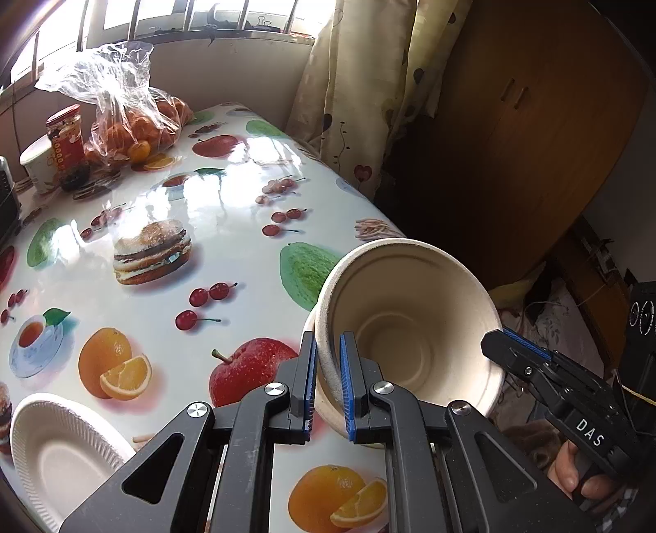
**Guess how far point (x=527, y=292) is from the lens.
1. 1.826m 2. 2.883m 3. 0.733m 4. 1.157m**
3. 0.733m

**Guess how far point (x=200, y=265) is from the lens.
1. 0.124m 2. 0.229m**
2. 0.229m

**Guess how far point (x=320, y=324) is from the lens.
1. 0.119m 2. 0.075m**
1. 0.119m

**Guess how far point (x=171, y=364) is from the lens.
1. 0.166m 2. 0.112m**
1. 0.166m

